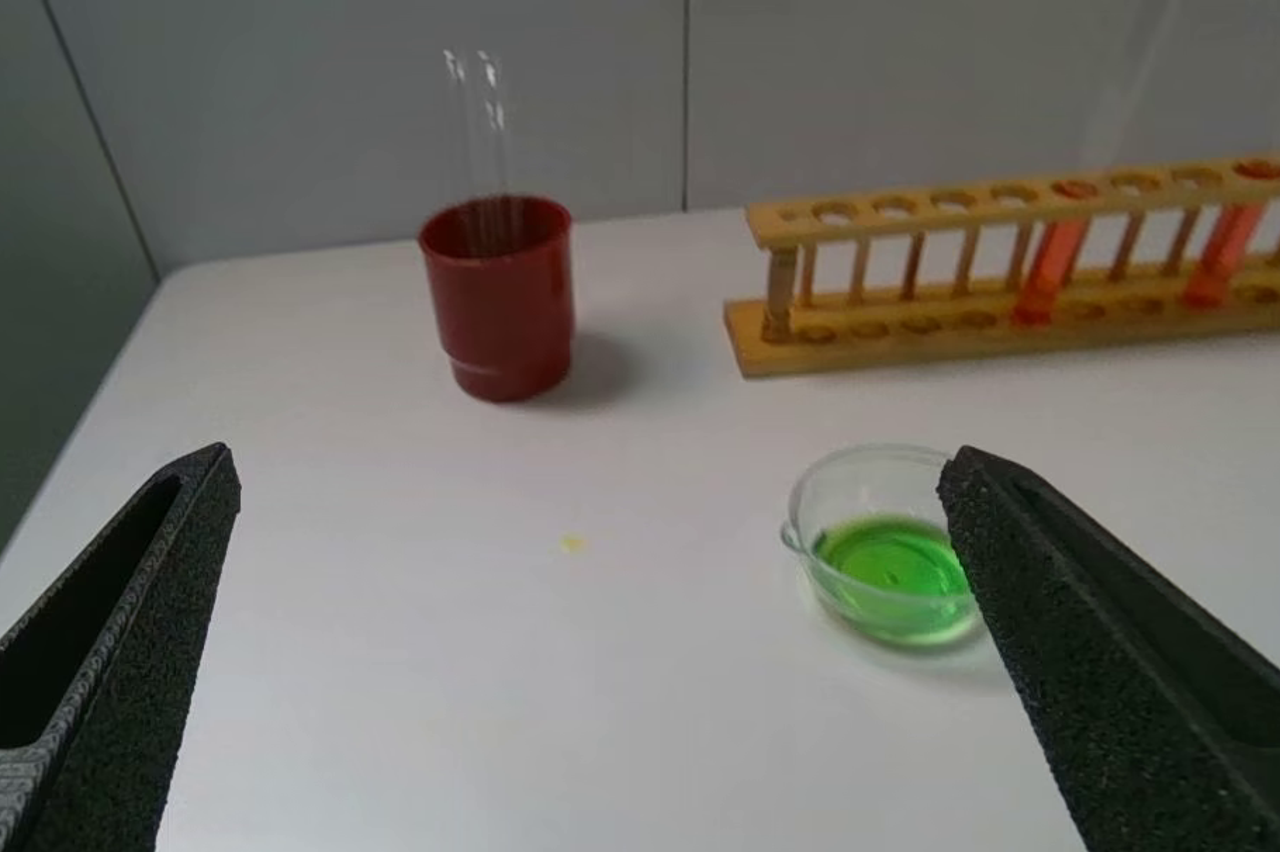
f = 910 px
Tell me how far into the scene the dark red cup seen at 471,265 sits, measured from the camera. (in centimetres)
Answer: 45.5 centimetres.
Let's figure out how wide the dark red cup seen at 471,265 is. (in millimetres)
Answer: 73 millimetres.
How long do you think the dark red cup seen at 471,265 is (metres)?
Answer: 0.115 metres.
